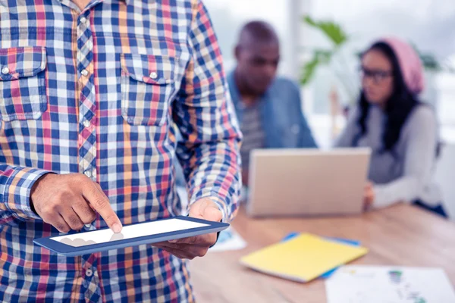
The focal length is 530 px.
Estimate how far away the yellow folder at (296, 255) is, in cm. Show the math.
Opposite edges: (240, 263), (368, 250)
Physical span ≈ 39.9 cm
Span in the image = √((368 − 240)² + (263 − 250)²) = 129 px
Depth = focal length × physical span ÷ span in the image = 530 × 39.9 ÷ 129 = 163.9 cm
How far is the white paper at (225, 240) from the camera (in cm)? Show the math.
Opposite edges: (210, 248), (245, 246)
Physical span ≈ 12.2 cm
Span in the image = √((245 − 210)² + (248 − 246)²) = 35 px
Depth = focal length × physical span ÷ span in the image = 530 × 12.2 ÷ 35 = 184.7 cm
